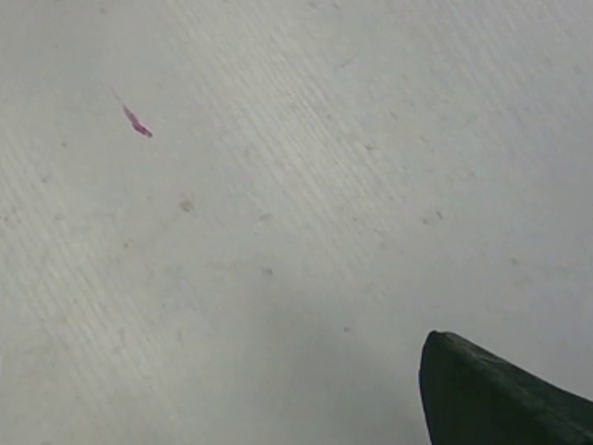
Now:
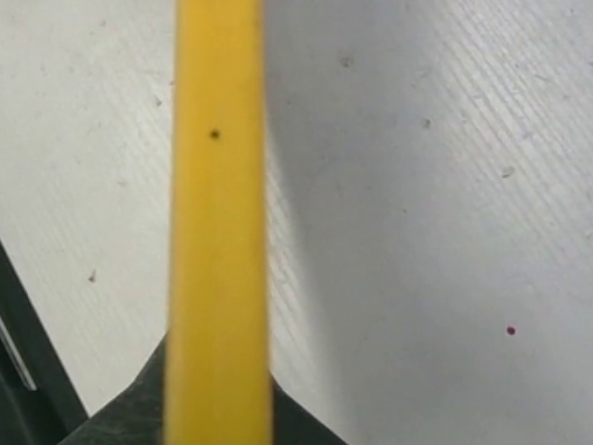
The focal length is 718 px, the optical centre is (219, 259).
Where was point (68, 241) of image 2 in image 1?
out of view
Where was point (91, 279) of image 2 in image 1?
out of view
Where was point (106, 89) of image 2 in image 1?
out of view
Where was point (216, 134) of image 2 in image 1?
moved
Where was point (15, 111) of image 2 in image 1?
out of view
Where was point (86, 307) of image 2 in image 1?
out of view
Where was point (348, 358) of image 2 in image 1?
out of view
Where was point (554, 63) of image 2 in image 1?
[389, 218]
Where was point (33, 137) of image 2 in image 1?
out of view
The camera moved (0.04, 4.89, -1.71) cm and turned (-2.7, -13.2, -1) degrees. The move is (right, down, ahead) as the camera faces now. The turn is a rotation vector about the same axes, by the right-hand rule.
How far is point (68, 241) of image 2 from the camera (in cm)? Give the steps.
In image 1: out of view, so can't triangulate
Depth ≈ 35.7 cm
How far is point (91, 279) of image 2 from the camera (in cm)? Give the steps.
In image 1: out of view, so can't triangulate
Depth ≈ 35.2 cm
